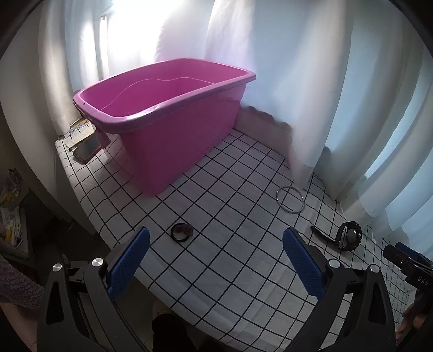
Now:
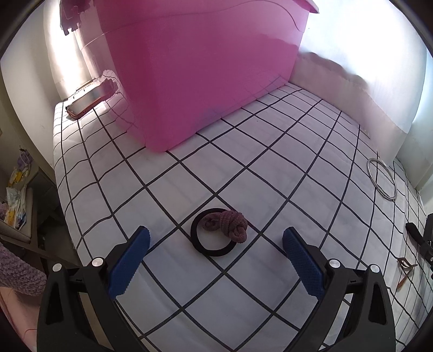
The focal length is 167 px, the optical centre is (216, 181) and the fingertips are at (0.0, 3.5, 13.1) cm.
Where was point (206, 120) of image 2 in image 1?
[174, 176]
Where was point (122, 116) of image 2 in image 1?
[124, 167]
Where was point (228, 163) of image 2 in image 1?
[185, 201]
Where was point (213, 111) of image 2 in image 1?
[179, 169]
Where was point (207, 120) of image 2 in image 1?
[175, 176]
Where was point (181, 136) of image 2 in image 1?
[162, 187]
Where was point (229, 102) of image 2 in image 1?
[188, 160]
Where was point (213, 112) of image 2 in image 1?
[178, 170]
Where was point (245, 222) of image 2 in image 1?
[192, 228]
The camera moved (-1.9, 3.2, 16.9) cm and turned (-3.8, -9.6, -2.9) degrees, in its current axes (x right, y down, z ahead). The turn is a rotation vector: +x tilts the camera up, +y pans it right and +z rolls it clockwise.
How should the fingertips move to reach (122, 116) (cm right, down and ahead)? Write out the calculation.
Same point in image 1: (124, 167)
Lens distortion: too large to triangulate
Depth by eye ≈ 14.8 cm
Right of the camera ≈ -10.1 cm
Down from the camera ≈ -7.0 cm
From the fingertips = (right, down, depth) − fingertips = (-10.1, -7.0, 14.8) − (0.0, 3.5, 13.1) = (-10.1, -10.5, 1.7) cm
Between the fingers? no
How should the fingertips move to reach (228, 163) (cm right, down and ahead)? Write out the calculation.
Same point in image 1: (185, 201)
Lens distortion: small
Without the rotation = (185, 201) rotated by (3.8, 9.6, 2.9) degrees = (213, 189)
Shift in y = 189 − 163 = 26 px
Pixels from centre = 189 − 181 = 8 px
Depth = (focal length × move down − pixels from centre × move ahead) ÷ shift = (167 × 3.2 − 8 × 16.9) ÷ 26 = (534.4 − 135.2) ÷ 26 = 399.2 ÷ 26 = 15.4 cm
Right of the camera = (x − centre x) × depth ÷ focal length = (228 − 216) × 15.4 ÷ 167 = 1.1 cm
Down from the camera = (y − centre y) × depth ÷ focal length = (163 − 181) × 15.4 ÷ 167 = -1.7 cm
From the fingertips = (right, down, depth) − fingertips = (1.1, -1.7, 15.4) − (0.0, 3.5, 13.1) = (1.1, -5.2, 2.3) cm
Between the fingers? no
